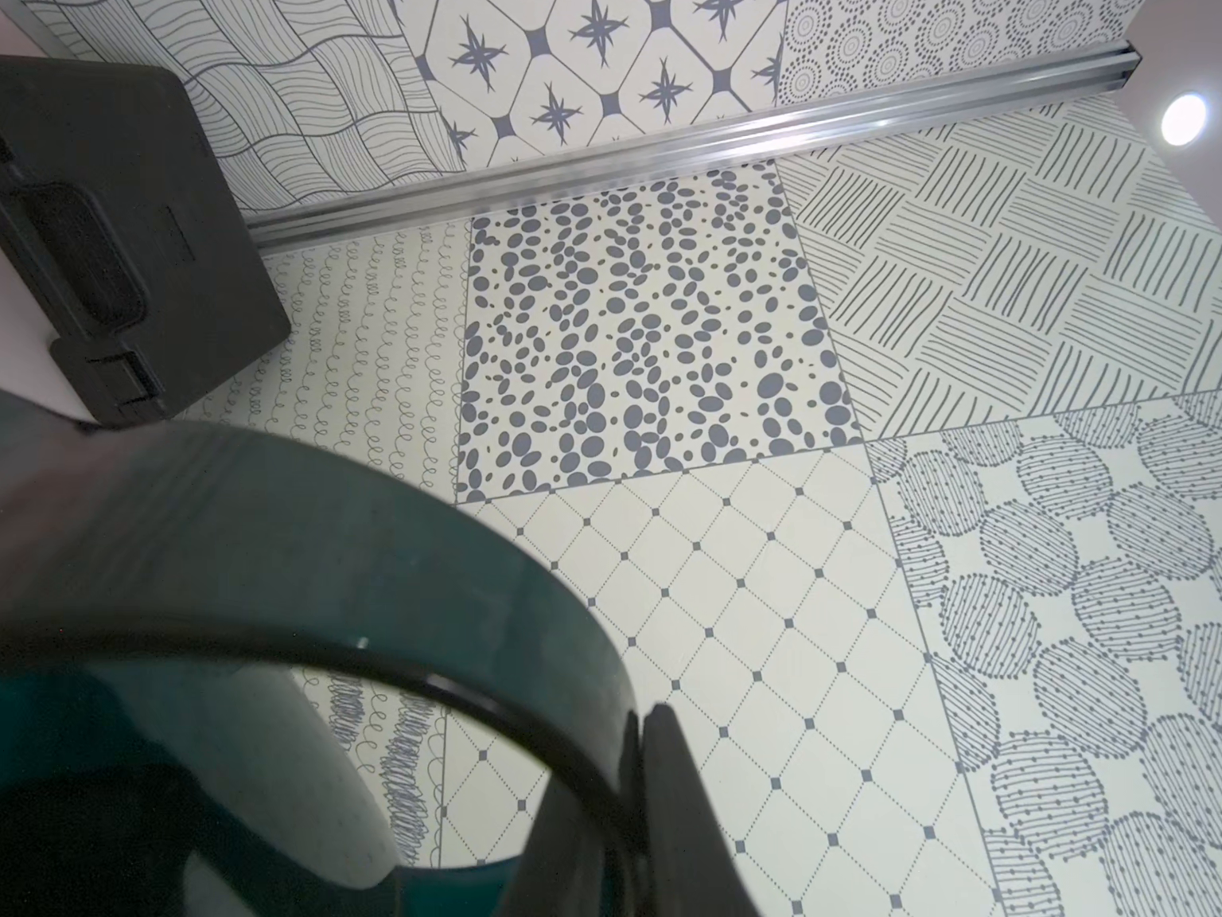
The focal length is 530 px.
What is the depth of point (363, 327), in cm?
56.4
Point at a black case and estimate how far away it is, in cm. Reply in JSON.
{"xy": [69, 146], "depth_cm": 36.7}
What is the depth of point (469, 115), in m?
0.539
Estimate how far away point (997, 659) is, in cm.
34.9
